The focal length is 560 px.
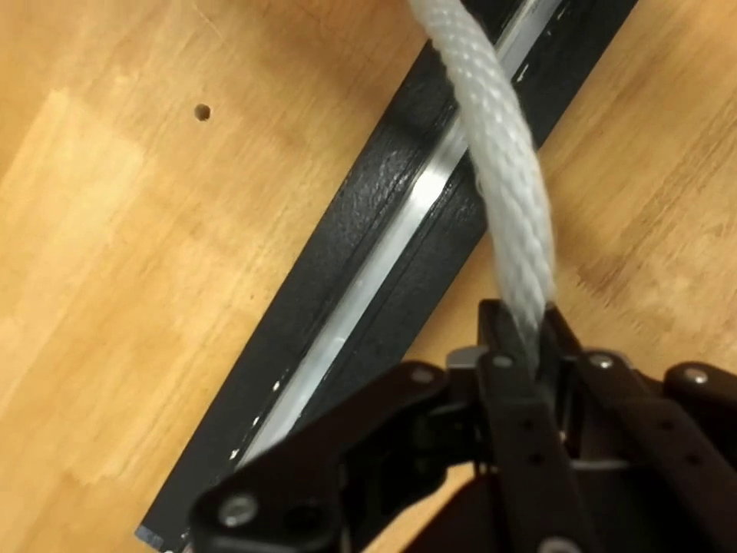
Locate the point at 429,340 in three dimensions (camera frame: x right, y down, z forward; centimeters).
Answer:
(3.5, 3.7, 31.9)

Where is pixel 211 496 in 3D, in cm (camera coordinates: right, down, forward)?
(-2.4, 3.4, 8.9)

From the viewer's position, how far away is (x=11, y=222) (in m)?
0.371

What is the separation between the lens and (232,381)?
11.21 inches

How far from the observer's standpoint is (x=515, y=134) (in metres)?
0.144

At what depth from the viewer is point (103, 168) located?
35.2 centimetres

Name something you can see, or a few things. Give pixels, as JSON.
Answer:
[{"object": "rope", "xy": [503, 153]}]

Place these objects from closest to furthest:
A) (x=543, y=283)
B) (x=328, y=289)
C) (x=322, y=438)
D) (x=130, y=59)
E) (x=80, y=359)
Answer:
(x=322, y=438) → (x=543, y=283) → (x=328, y=289) → (x=130, y=59) → (x=80, y=359)

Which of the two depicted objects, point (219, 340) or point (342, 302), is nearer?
point (342, 302)

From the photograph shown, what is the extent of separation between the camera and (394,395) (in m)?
0.113

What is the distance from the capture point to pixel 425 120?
24.9 centimetres

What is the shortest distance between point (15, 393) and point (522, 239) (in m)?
0.370

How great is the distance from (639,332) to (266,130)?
23.4 cm

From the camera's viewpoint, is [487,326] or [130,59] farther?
[130,59]

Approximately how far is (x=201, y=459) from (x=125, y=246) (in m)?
0.141

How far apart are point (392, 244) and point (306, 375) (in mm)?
77

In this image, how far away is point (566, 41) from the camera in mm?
232

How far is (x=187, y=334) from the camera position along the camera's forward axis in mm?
353
